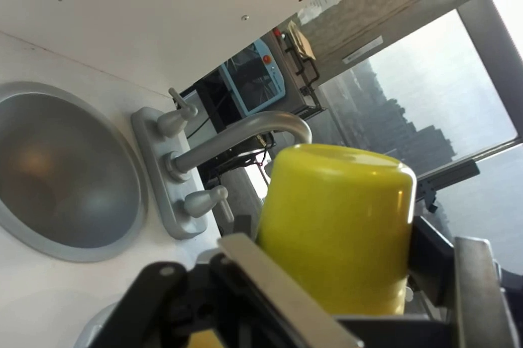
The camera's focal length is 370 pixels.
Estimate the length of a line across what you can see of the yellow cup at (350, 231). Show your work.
Actual span ~ 5.5 cm
Edge pixels: (259, 222), (410, 237)
Span in the image = sqrt((410 - 259)**2 + (237 - 222)**2) = 152 px
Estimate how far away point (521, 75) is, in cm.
275.5
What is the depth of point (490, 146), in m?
3.057
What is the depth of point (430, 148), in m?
3.213
